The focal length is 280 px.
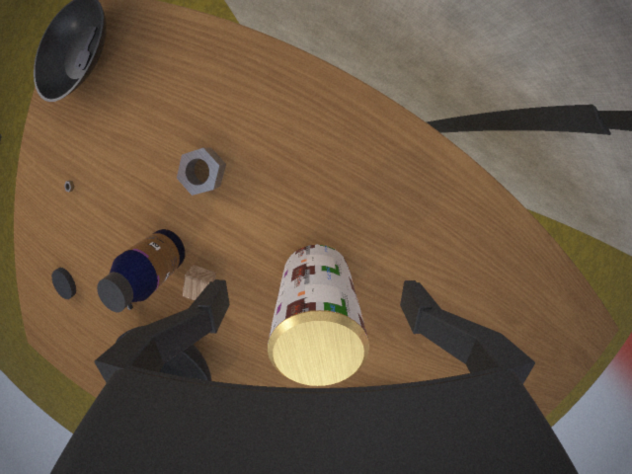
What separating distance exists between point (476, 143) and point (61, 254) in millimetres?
949

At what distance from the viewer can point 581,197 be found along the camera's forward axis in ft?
1.42

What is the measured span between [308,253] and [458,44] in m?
0.38

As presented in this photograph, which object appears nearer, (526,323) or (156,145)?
(156,145)

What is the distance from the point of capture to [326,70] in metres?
0.22

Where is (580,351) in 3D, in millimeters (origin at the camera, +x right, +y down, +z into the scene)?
(553, 239, 352)

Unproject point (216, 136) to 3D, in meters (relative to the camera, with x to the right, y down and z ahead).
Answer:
(-0.092, -0.093, 0.235)

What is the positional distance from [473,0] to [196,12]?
305 millimetres

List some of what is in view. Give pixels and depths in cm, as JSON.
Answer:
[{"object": "cap", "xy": [63, 282], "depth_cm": 27.3}, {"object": "cube", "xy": [197, 281], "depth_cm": 25.2}, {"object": "bottle", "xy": [141, 270], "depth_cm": 19.4}, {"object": "bowl", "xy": [66, 61], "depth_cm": 18.8}, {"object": "nut", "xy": [190, 174], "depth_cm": 23.5}, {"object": "key", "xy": [85, 53], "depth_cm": 18.5}]

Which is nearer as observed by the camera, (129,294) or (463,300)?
(129,294)

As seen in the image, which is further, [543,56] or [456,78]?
[456,78]

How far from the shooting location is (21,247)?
0.27 metres

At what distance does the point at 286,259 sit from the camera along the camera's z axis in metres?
0.27

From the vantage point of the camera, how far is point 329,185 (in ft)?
0.82

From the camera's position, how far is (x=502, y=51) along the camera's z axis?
0.25 metres

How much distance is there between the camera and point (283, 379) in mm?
329

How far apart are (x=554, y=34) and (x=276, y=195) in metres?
0.35

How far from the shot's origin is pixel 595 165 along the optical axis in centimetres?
29.1
